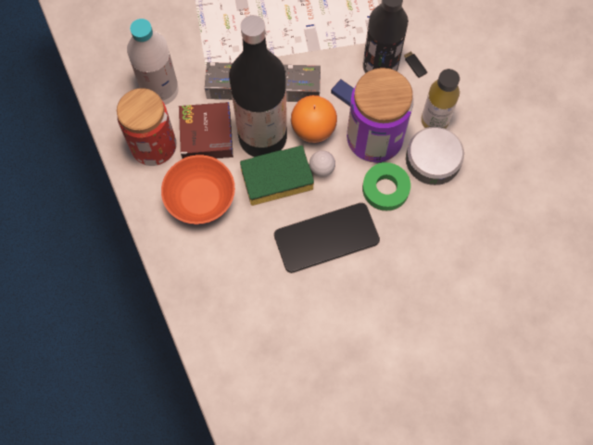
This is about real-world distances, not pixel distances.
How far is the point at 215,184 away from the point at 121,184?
0.143 meters

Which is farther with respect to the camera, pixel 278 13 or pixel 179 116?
pixel 278 13

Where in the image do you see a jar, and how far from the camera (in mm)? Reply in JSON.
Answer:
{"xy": [146, 127], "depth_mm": 1142}

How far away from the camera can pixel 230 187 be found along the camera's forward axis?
121.9 cm

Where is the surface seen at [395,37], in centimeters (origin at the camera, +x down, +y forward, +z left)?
(-26.8, 119.1, -14.3)

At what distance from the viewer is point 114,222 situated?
2121 mm

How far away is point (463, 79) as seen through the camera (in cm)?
130.7

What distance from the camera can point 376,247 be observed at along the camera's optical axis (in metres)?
1.210

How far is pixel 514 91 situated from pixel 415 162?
0.222m

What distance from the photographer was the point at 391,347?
45.63 inches

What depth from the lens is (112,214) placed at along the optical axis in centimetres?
212.8

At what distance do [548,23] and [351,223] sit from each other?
483 millimetres

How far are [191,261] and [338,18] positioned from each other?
18.67 inches

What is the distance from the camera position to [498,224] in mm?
1222

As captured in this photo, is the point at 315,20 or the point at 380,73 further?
the point at 315,20

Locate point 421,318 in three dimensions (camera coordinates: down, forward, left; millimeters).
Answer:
(137, 1173, -178)

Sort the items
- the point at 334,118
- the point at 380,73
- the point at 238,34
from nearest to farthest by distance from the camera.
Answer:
the point at 380,73 → the point at 334,118 → the point at 238,34

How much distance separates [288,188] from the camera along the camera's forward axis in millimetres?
1209
